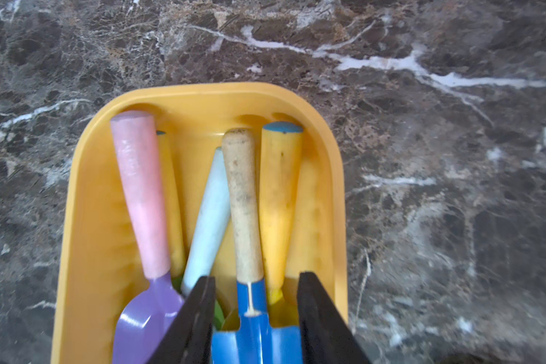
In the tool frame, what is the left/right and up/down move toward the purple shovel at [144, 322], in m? left: 0.076 m, down: 0.092 m
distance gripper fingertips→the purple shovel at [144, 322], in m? about 0.126 m
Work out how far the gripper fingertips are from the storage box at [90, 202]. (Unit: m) about 0.126 m
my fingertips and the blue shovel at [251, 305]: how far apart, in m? about 0.069 m
